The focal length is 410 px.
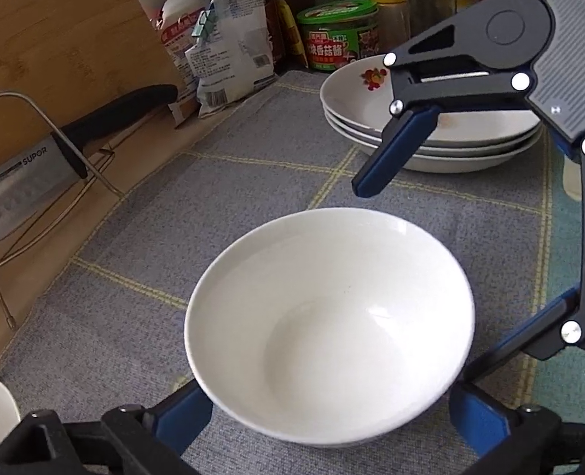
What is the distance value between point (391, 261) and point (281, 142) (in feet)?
0.720

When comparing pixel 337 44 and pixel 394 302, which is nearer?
pixel 394 302

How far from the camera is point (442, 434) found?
0.499ft

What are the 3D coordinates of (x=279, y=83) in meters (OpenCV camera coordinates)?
(-0.018, -0.180, 0.454)

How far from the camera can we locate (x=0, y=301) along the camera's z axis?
253 millimetres

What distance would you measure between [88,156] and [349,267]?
0.254 meters

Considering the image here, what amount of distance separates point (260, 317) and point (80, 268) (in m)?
0.187

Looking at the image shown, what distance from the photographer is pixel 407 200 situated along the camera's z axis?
0.273 m

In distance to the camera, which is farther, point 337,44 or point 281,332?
point 337,44

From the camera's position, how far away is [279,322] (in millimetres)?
180

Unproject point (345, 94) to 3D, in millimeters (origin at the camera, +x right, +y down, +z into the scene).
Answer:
(45, -128, 346)

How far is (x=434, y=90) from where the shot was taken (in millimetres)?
162

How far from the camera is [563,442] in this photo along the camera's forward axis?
79mm

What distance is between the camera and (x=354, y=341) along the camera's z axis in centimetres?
17.1

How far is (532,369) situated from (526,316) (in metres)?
0.033

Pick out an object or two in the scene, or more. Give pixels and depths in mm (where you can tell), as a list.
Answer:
- plain white bowl [331, 326]: 178 mm
- green tin [336, 39]: 454 mm
- wooden cutting board [8, 63]

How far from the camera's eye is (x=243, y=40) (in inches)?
17.09

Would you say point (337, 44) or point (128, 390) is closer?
point (128, 390)
